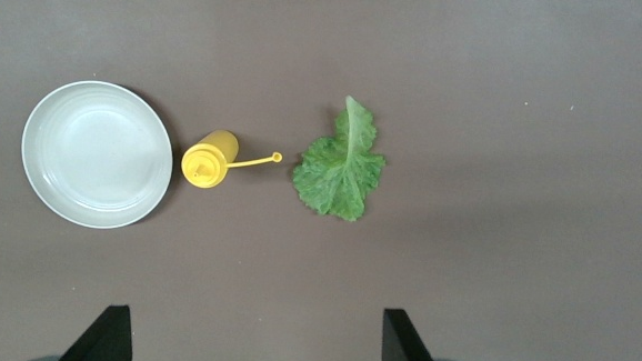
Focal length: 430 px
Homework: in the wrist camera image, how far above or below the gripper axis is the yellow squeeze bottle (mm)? Up 27 millimeters.
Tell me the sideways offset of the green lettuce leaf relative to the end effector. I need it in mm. Right 76 millimeters.
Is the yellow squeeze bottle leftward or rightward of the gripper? Left.
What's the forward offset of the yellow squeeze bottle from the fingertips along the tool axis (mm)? Roughly 279 millimeters.
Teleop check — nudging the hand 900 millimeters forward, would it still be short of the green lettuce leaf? No.
